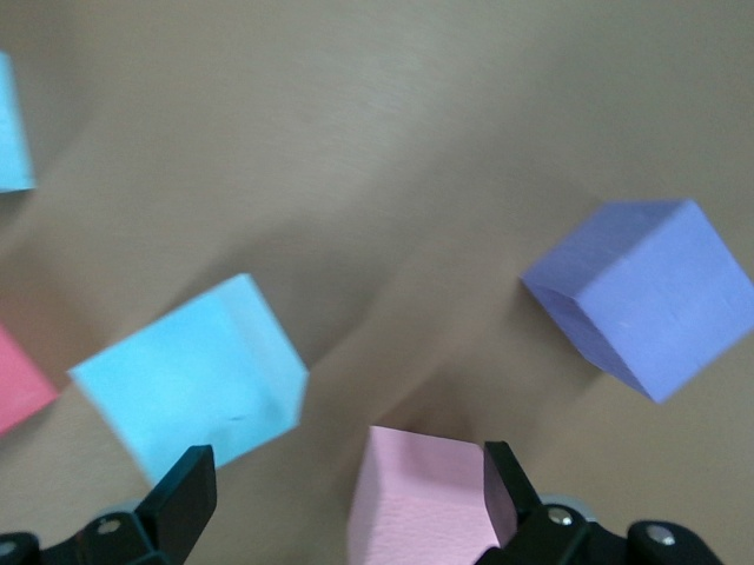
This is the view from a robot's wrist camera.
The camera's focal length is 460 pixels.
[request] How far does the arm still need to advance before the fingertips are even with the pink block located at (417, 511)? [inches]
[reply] 0.6 in
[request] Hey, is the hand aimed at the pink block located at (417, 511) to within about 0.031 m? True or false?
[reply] false
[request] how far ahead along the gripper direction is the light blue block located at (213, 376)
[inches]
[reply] 0.4 in
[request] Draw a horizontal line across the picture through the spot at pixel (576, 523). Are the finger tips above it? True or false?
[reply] true
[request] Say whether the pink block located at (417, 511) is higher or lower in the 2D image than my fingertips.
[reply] lower
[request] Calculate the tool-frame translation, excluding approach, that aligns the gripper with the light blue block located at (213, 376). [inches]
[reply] left 2.0 in, up 1.0 in
